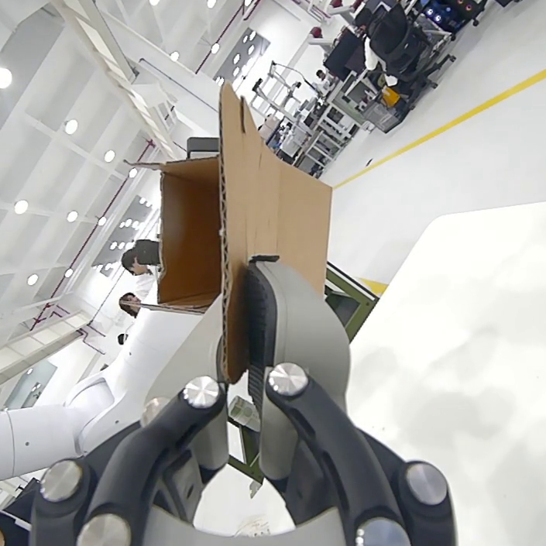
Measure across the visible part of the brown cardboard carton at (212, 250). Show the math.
Actual span: about 10.6 cm
Endpoints: (159, 303), (296, 168)
Apparent span = sqrt((296 - 159)^2 + (303 - 168)^2) = 192 px
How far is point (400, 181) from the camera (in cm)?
263.9
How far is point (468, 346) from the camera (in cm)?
42.1
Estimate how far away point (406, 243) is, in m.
2.022
